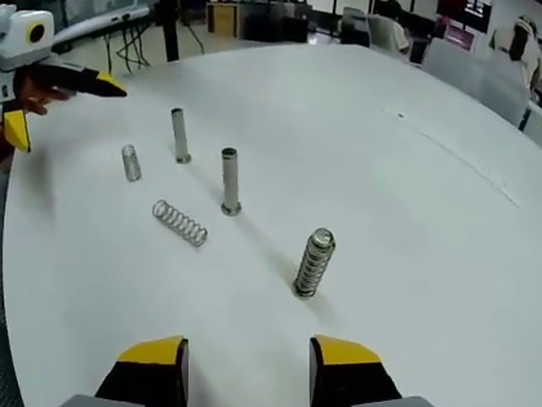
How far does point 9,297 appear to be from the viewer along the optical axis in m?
0.135

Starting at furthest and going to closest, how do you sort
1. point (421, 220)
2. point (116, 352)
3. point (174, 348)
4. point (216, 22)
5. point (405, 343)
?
point (216, 22), point (421, 220), point (405, 343), point (116, 352), point (174, 348)

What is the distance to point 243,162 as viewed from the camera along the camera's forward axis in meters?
0.282

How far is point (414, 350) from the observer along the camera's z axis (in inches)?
5.82

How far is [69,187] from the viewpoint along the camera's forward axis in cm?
23.5

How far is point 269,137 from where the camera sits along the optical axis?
32.5 centimetres

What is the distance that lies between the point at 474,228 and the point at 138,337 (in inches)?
13.07

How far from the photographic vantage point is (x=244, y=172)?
26.9 cm

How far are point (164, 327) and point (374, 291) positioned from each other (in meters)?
0.147

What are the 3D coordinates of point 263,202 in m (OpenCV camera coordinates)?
(-0.006, -0.001, 0.240)

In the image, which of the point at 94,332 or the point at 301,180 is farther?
the point at 301,180

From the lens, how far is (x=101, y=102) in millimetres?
406

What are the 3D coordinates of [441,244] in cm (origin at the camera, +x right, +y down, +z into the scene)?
(16.3, 3.5, 22.1)

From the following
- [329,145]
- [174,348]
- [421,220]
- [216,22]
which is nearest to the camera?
[174,348]

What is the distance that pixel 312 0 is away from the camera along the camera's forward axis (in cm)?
448.1

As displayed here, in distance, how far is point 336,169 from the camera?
0.940ft

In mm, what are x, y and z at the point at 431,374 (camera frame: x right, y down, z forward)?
(113, 110, 134)

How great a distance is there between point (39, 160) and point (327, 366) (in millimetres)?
402

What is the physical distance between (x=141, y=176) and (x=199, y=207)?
8.0cm

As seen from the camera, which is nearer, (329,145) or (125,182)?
(125,182)

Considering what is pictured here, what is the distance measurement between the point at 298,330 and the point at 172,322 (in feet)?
0.262

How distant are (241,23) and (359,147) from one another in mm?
4987

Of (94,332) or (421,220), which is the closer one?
(94,332)
